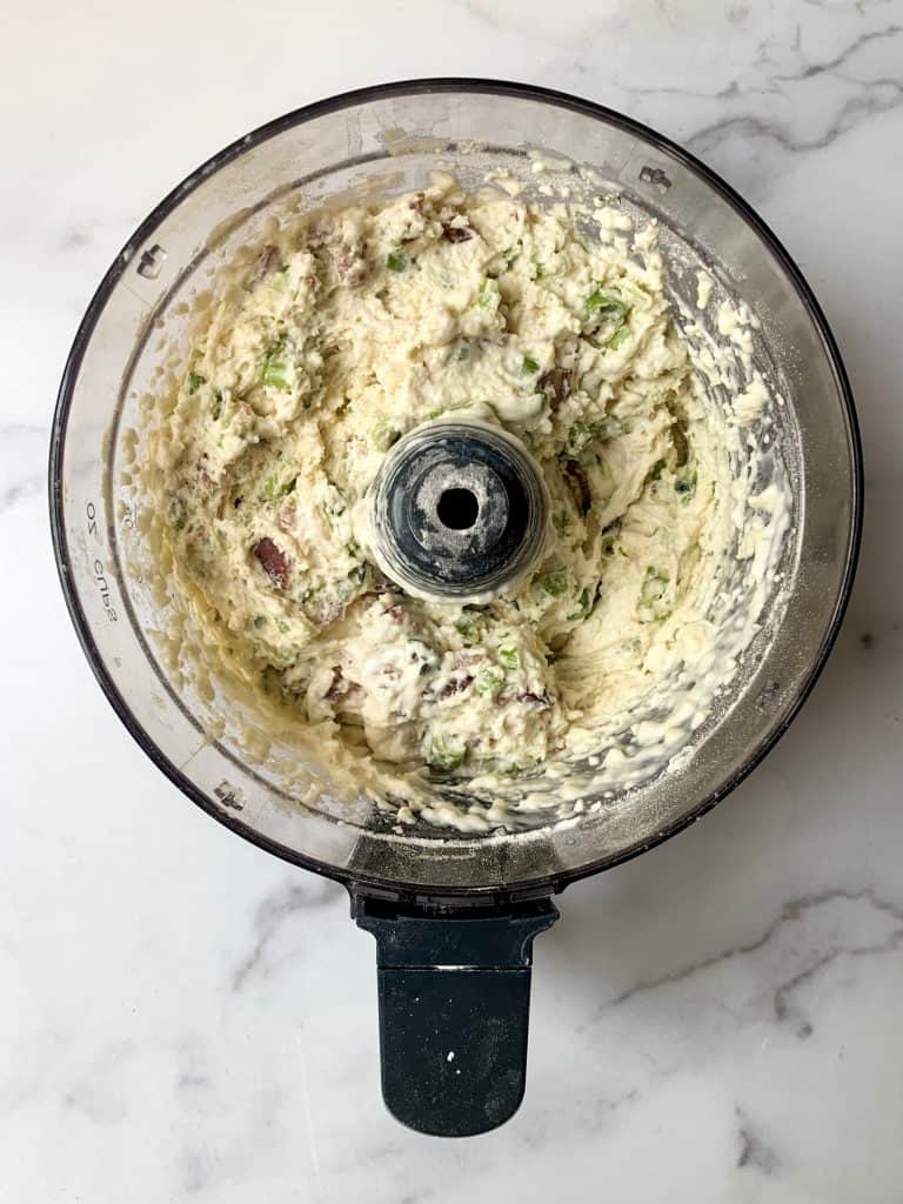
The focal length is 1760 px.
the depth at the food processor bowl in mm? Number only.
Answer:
481
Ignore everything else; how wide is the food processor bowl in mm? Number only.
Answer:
213
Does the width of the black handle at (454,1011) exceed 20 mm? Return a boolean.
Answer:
True
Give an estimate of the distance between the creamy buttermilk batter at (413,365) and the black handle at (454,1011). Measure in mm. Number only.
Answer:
177
